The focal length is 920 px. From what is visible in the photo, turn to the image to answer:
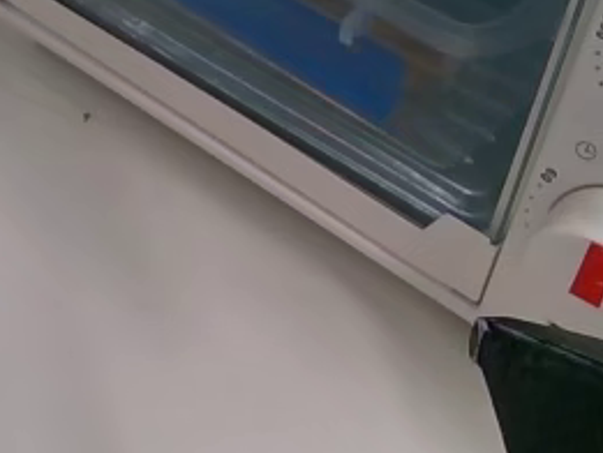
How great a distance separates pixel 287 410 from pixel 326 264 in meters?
0.064

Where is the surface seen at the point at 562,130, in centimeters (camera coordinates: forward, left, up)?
(24.9, -6.5, 2.4)

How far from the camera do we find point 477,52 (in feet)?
0.870

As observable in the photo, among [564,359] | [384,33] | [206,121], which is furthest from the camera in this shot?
[206,121]

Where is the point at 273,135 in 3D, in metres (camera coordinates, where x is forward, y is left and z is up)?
(0.326, 0.011, 0.032)

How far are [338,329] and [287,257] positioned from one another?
3.7cm

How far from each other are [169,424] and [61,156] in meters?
0.138

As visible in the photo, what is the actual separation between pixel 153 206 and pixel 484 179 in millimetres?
138

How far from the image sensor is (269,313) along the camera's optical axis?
0.331 metres

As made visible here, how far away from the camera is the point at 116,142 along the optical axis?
1.270 ft

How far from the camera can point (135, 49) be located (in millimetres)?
349

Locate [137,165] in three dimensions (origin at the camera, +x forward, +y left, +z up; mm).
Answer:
(379, 69, 26)

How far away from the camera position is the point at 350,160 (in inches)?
12.41

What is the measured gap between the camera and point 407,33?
0.277 m

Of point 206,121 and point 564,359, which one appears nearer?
point 564,359

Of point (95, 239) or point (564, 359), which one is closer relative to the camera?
point (564, 359)

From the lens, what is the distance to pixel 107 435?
295 millimetres

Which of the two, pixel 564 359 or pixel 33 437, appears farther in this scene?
pixel 33 437

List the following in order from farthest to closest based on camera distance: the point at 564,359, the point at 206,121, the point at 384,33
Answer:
1. the point at 206,121
2. the point at 384,33
3. the point at 564,359

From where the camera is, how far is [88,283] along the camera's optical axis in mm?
336

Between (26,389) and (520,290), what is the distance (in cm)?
16.3

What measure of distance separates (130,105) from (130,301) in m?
0.109

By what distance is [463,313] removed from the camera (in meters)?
0.307
